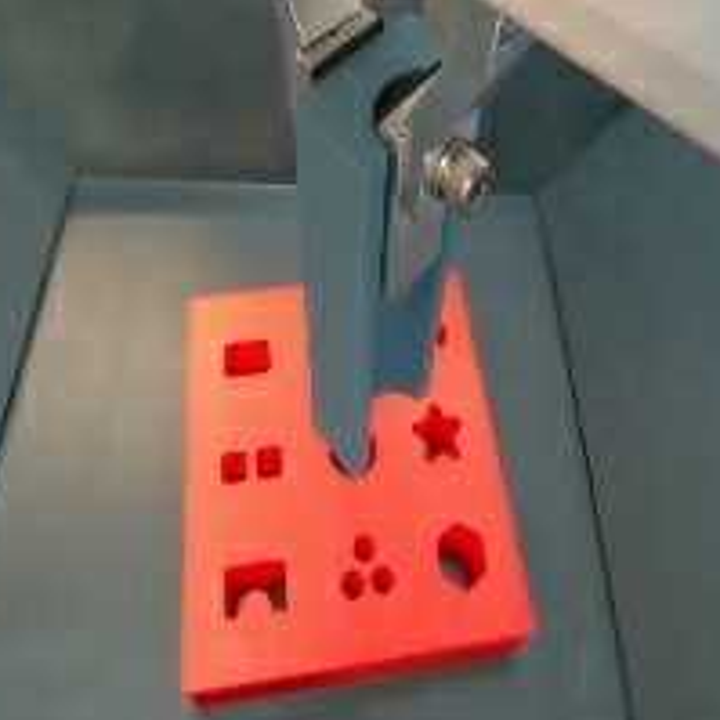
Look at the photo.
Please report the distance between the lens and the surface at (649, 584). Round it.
16 inches
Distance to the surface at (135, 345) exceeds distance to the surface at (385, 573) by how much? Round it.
4 inches
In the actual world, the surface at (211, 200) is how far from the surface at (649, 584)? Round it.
18 inches
